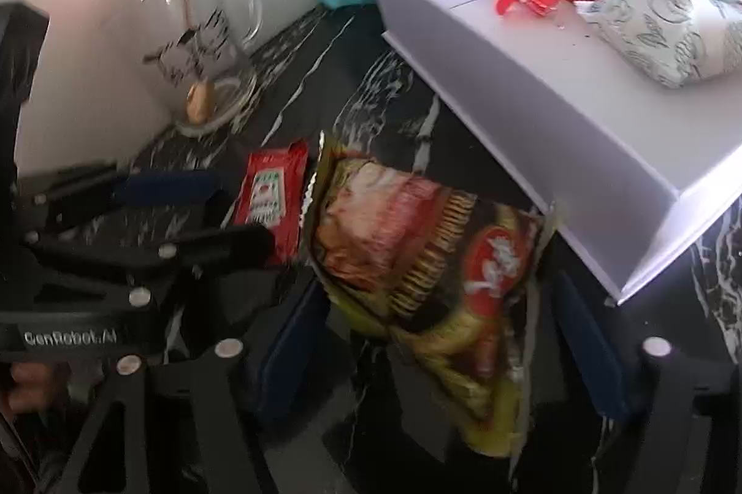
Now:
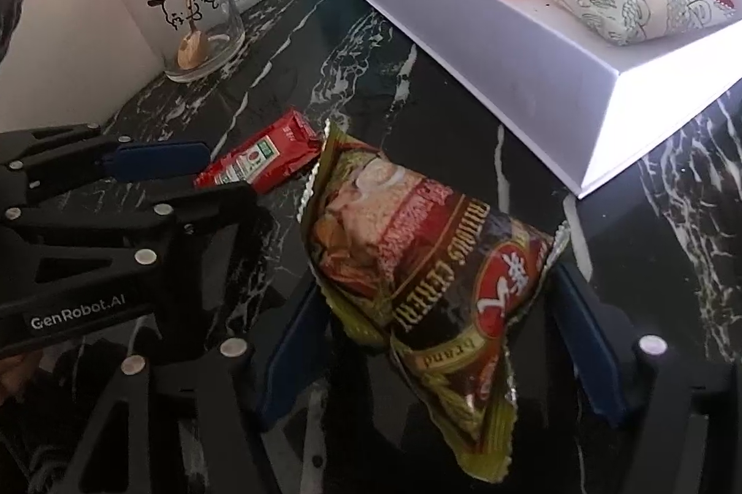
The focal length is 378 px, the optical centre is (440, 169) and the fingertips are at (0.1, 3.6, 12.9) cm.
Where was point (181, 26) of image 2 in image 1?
[183, 80]
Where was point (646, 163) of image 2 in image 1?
[699, 248]
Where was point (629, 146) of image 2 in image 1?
[683, 237]
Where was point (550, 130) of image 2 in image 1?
[591, 224]
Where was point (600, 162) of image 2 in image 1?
[648, 265]
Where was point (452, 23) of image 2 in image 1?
[474, 78]
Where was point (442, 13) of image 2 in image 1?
[464, 62]
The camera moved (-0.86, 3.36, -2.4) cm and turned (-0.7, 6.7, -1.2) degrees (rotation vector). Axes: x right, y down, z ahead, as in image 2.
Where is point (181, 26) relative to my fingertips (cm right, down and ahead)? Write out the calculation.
Same point in image 1: (183, 80)
Lens distortion: too large to triangulate
Estimated depth ~ 19.4 cm
Right of the camera ~ -17.2 cm
Down from the camera ~ -9.5 cm
Offset = (right, down, depth) - fingertips = (-17.2, -9.5, 19.4) - (0.1, 3.6, 12.9) = (-17.3, -13.1, 6.5) cm
Is that point where the fingertips would close? no
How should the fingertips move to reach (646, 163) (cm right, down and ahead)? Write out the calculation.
Same point in image 1: (699, 248)
Lens distortion: too large to triangulate
Estimated depth ~ 15.5 cm
Right of the camera ~ 9.5 cm
Down from the camera ~ -0.3 cm
Offset = (right, down, depth) - fingertips = (9.5, -0.3, 15.5) - (0.1, 3.6, 12.9) = (9.4, -3.9, 2.6) cm
Is that point where the fingertips would close? no
